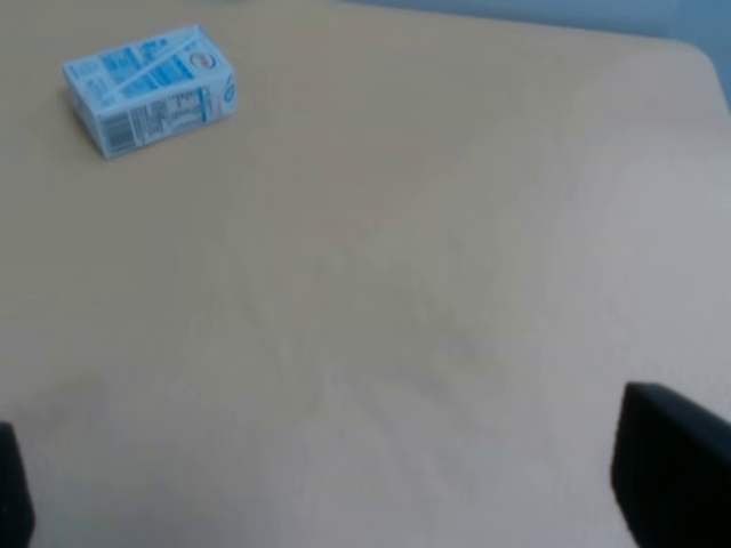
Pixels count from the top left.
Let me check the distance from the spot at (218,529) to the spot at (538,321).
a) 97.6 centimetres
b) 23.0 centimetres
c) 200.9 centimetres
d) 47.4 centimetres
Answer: b
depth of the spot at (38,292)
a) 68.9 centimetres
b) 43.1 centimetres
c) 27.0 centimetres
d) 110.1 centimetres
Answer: b
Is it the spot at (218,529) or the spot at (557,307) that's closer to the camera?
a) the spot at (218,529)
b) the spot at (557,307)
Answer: a
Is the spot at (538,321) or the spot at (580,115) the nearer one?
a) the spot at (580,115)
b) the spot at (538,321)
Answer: b
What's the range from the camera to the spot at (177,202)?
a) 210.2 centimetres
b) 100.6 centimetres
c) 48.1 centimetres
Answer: c
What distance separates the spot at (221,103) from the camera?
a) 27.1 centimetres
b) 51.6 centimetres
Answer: b
